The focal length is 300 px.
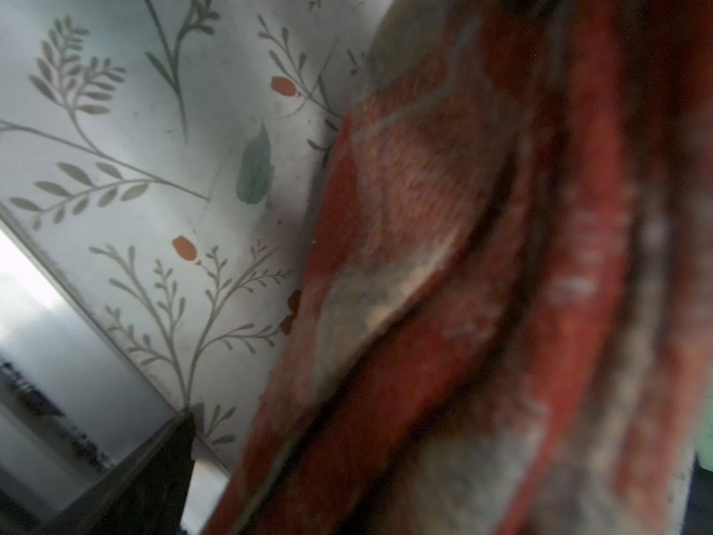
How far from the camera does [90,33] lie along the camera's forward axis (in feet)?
0.271

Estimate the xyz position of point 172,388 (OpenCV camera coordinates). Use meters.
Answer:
(-0.060, 0.037, 0.094)

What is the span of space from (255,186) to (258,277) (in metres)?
0.032

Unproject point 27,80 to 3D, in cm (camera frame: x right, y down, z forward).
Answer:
(-8.9, -4.7, 7.5)

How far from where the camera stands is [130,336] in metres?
0.088

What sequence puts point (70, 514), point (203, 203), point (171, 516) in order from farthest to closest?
1. point (203, 203)
2. point (171, 516)
3. point (70, 514)

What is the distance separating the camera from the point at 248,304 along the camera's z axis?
10.9cm

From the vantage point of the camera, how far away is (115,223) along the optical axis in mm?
86

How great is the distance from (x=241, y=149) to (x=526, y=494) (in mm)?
116

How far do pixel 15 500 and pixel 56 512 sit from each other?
11 millimetres

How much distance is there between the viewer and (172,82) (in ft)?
0.312

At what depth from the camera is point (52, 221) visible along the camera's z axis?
3.06 inches

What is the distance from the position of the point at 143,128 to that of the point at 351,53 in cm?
9.6

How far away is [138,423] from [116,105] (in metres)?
0.093

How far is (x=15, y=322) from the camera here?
76 mm

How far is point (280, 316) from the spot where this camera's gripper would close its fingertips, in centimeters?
4.5

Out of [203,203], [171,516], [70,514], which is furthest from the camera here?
[203,203]

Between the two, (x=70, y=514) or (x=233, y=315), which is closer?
(x=70, y=514)

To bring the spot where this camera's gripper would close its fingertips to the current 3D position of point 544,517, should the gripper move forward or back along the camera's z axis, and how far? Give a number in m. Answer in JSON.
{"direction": "back", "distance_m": 0.053}

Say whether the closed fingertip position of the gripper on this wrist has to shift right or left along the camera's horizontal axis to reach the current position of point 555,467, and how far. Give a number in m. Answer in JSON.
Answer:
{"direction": "right", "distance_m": 0.031}

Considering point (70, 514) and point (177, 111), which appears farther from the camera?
point (177, 111)

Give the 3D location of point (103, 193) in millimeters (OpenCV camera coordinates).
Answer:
(-76, -20, 84)

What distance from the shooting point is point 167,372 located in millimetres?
93

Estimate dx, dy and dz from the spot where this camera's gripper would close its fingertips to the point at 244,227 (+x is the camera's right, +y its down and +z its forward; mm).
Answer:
(-36, -63, 13)

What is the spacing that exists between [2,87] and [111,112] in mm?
23

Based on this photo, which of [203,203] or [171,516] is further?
[203,203]

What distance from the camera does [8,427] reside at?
80mm
